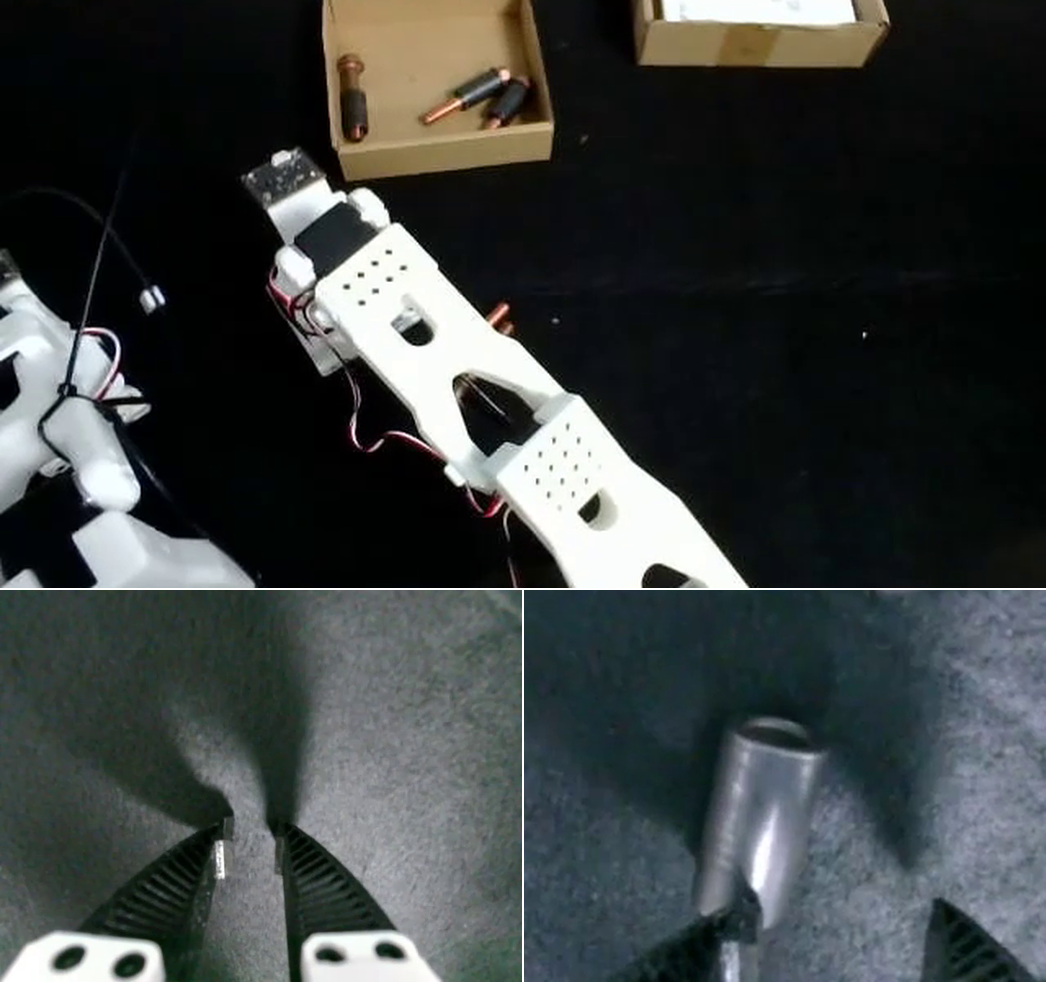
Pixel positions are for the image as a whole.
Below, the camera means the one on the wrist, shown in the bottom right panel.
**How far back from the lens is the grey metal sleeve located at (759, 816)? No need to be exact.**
Approximately 0.13 m

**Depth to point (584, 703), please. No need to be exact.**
Approximately 0.14 m

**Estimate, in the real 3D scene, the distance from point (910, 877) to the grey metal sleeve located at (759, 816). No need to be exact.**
Approximately 0.04 m

